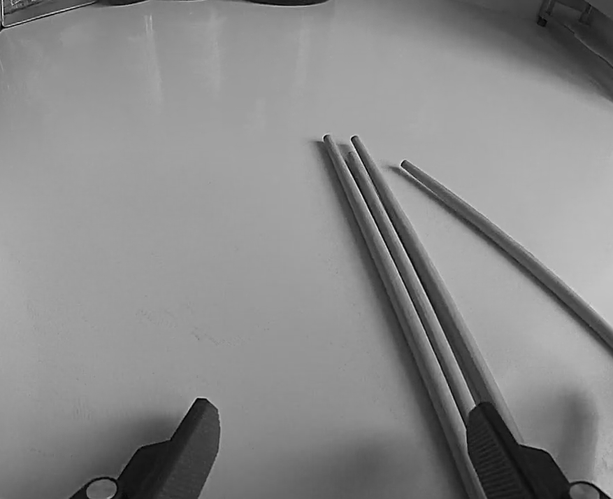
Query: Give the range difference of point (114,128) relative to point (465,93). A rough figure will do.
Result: -5cm
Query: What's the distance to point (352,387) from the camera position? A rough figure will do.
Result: 14cm
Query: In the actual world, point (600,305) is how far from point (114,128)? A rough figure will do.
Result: 27cm
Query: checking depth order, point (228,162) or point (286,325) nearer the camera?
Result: Point (286,325)
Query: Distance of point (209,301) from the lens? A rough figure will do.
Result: 15cm
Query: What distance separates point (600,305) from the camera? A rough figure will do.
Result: 17cm
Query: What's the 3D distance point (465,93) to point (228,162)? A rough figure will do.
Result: 18cm
